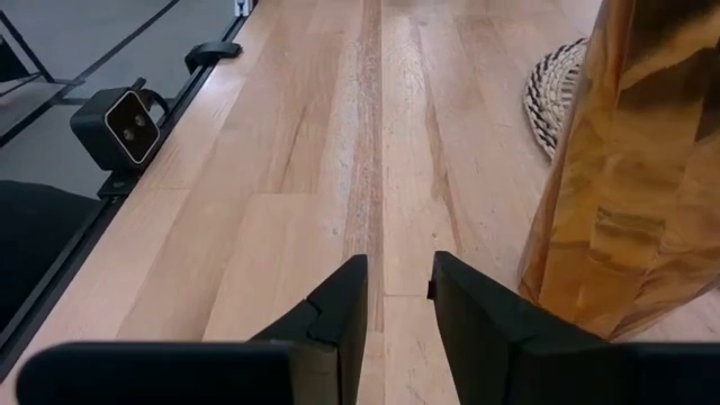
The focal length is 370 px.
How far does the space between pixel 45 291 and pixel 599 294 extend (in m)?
0.290

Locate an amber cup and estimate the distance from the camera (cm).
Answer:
(641, 169), 11.7 cm

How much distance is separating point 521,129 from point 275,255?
222 mm

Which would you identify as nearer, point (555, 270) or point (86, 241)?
point (555, 270)

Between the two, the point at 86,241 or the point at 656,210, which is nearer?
the point at 656,210

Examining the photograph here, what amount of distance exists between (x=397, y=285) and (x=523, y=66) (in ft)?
0.960

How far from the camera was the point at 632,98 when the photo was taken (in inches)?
4.25

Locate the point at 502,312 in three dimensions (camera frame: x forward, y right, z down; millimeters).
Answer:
(68, 27, 20)

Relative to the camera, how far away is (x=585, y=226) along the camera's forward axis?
0.466ft

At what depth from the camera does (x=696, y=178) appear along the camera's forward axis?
111 mm

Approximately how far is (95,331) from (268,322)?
0.092 m

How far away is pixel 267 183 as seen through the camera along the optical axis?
0.265 metres

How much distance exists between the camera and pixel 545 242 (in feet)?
0.545

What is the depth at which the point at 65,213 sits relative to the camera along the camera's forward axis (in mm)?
488

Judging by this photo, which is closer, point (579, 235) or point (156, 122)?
point (579, 235)

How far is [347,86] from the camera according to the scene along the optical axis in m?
0.358

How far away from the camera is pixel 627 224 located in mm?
129

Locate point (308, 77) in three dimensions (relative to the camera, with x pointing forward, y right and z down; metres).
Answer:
(0.373, -0.054, -0.131)
